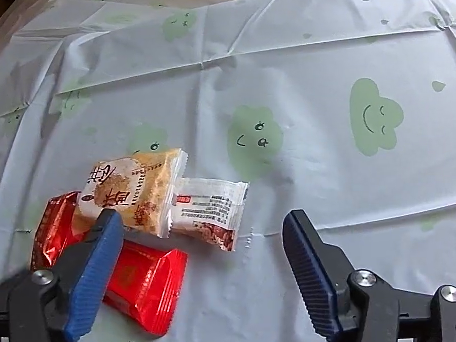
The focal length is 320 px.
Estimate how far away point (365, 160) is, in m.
0.204
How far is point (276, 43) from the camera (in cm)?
29.0
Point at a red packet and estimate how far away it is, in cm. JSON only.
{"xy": [146, 286], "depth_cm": 19.1}
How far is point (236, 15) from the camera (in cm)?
33.5
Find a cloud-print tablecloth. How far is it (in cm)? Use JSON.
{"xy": [359, 39], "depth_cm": 26.0}
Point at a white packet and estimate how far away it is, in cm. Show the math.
Location: (209, 211)
Edges: (199, 239), (213, 179)
Size in the image = √((213 - 199)² + (239 - 179)²) = 62 px
Real size ≈ 4.3 cm
Depth = focal length · real size / size in the image = 320 · 4.3 / 62 = 22.2 cm
